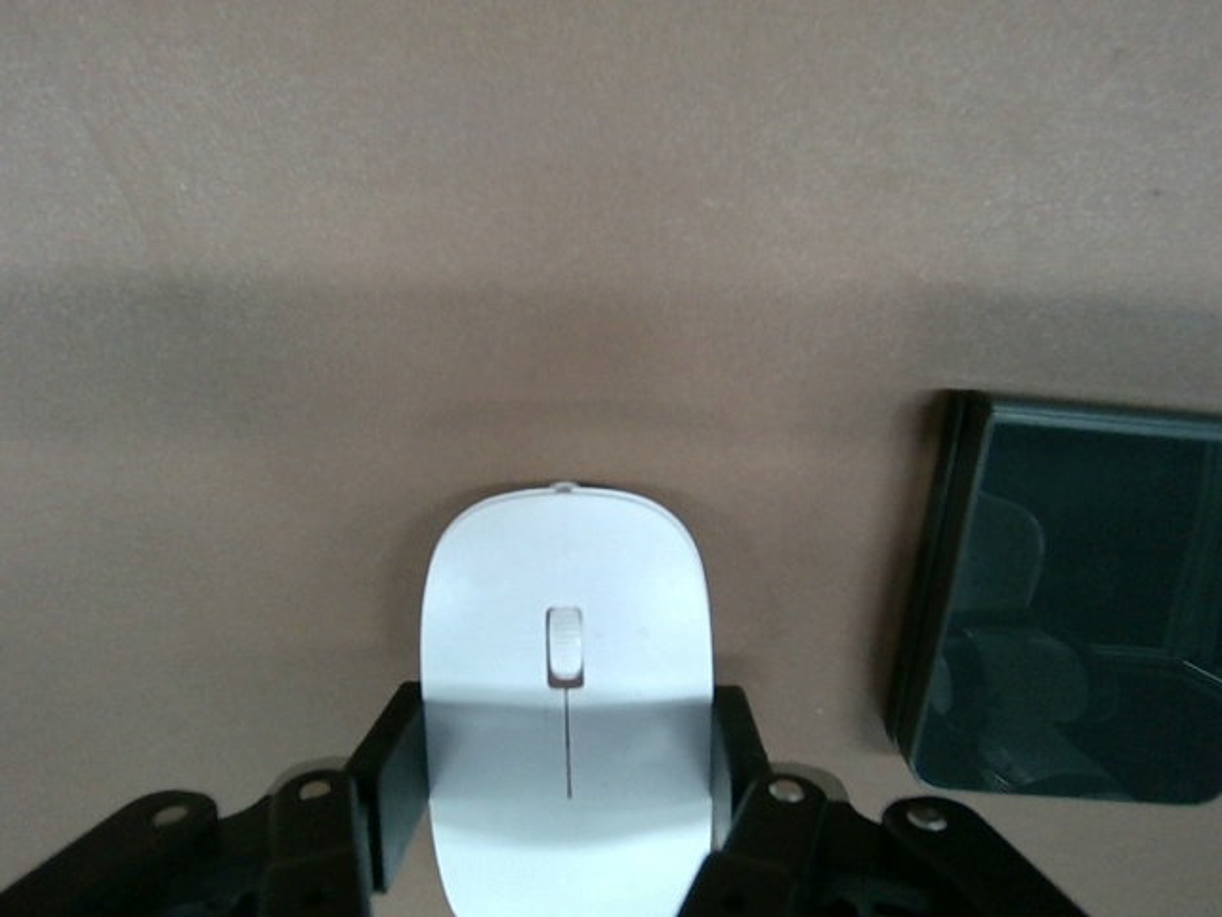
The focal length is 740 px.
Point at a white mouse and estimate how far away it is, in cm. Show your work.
Position in the image: (566, 639)
Endpoints: (424, 700), (711, 700)
Size in pixels = 711 - 424 = 287 px
Physical size ≈ 5.5 cm
Distance = focal length * physical size / size in pixels = 740 * 5.5 / 287 = 14.2 cm
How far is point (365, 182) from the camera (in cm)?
13.3
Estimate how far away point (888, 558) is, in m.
0.154
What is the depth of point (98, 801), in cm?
16.8
